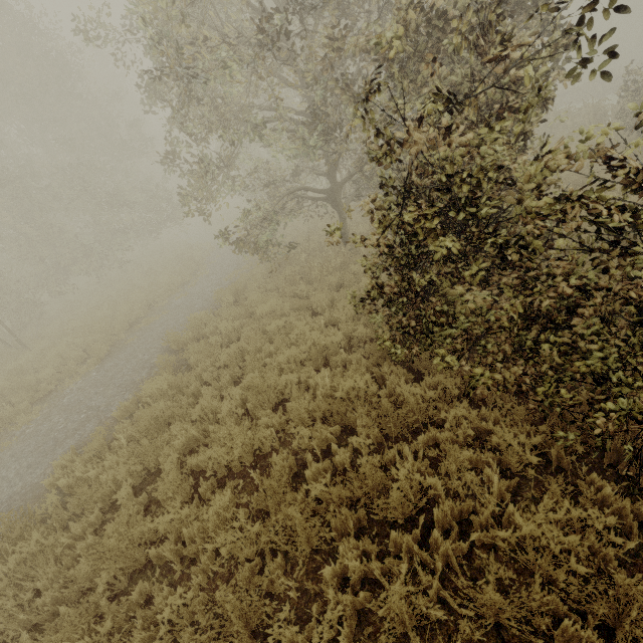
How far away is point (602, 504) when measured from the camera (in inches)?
130

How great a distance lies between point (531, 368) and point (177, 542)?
15.6ft

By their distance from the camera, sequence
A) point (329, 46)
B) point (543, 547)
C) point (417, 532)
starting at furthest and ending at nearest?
point (329, 46) → point (417, 532) → point (543, 547)

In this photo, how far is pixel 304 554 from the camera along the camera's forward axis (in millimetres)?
3592

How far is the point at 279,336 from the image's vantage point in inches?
294

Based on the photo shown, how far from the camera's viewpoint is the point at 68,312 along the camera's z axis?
15.6 metres

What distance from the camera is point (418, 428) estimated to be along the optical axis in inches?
191

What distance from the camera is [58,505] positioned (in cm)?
529

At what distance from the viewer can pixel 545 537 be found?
2.88 meters

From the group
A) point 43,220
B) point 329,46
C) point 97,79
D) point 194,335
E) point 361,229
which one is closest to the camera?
point 329,46

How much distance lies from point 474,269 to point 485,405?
3.00 m

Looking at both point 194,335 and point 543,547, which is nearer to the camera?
point 543,547

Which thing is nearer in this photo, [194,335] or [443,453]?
[443,453]

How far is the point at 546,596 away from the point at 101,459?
695 cm

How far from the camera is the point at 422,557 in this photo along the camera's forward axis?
329 cm

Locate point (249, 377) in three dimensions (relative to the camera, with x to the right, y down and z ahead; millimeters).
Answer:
(-1454, 1129, 6508)

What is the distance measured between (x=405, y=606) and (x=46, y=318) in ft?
61.3

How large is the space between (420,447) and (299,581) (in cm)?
221

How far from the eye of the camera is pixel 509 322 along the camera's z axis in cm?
327

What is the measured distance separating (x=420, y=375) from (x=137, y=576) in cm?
503

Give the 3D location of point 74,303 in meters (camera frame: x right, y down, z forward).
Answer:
(-12.75, -0.91, 16.62)

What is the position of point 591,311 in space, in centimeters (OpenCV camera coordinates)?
(230, -8, 274)

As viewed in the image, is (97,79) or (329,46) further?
(97,79)
